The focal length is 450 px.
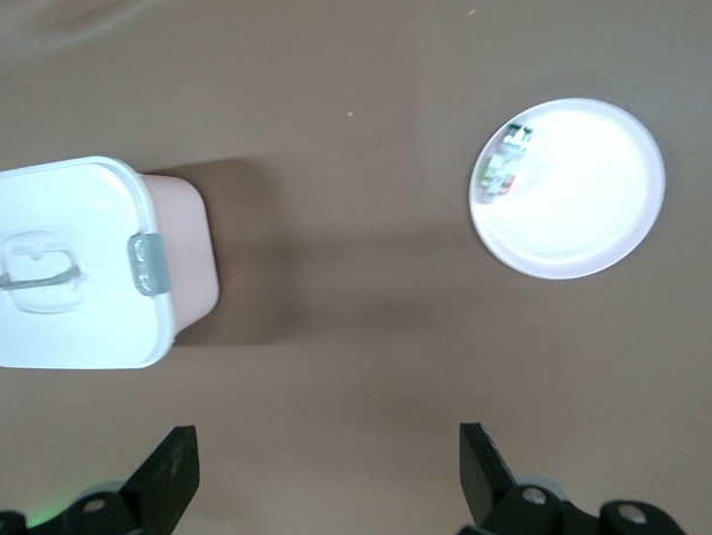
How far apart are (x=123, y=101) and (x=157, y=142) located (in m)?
0.08

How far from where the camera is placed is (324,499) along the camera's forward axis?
2.111 feet

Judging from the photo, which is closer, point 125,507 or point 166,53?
point 125,507

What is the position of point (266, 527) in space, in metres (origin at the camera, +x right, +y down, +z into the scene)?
(-0.140, 0.407, 0.689)

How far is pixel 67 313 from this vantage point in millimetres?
519

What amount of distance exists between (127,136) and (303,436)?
1.623ft

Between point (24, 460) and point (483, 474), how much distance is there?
1.03 m

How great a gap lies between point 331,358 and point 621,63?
46.7 centimetres

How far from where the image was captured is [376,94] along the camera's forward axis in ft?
1.69

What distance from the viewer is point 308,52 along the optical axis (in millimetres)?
530

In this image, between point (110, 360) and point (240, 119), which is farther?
point (240, 119)

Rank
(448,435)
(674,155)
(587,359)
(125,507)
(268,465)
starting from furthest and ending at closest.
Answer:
1. (268,465)
2. (448,435)
3. (587,359)
4. (674,155)
5. (125,507)

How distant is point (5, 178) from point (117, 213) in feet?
0.53

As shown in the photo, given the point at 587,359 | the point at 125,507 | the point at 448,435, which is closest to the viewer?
the point at 125,507

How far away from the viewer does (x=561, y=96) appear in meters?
0.46

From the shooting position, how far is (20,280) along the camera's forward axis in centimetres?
53.3

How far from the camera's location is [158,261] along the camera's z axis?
18.48 inches

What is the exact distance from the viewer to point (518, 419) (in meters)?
0.54

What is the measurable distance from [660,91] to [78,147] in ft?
2.45

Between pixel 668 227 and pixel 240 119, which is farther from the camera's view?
pixel 240 119

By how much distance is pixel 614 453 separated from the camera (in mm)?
509

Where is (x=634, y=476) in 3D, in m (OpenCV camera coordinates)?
(0.323, 0.243, 0.507)

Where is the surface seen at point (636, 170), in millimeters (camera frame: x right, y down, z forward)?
(285, -98, 447)
